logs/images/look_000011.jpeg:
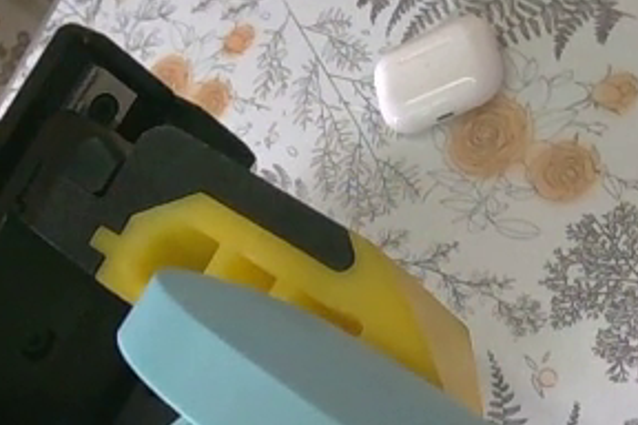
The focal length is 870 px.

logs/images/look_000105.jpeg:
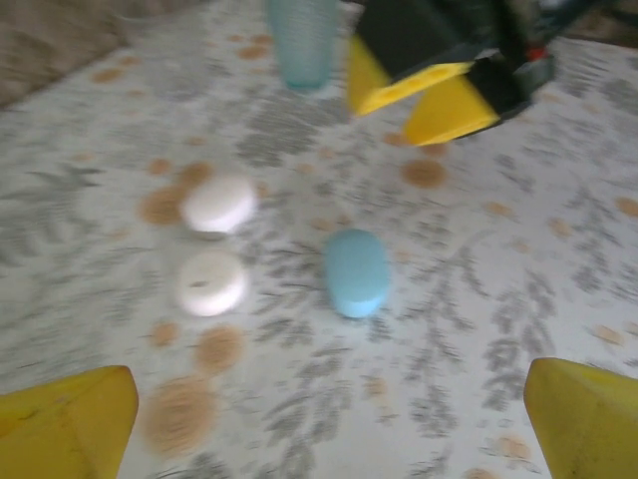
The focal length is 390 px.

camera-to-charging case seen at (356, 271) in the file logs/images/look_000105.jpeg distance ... 9.5 in
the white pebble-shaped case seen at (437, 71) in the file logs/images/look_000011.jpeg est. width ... 1.6 in
